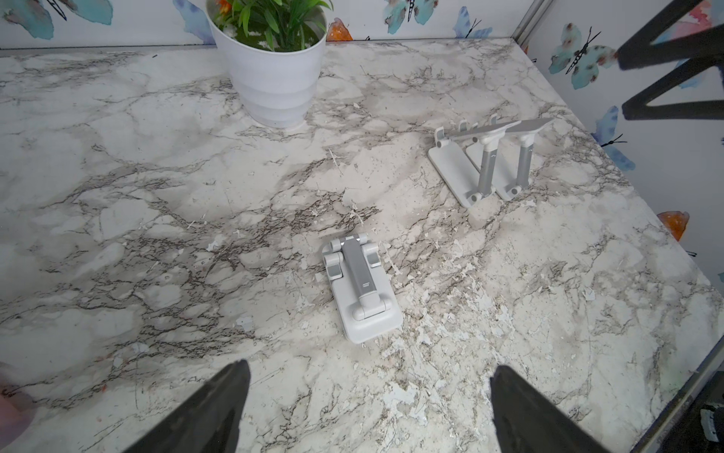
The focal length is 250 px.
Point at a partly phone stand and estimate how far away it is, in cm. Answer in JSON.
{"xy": [370, 313], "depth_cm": 26.5}
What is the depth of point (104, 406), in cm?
21.5
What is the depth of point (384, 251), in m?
0.33
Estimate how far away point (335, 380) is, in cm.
26.2
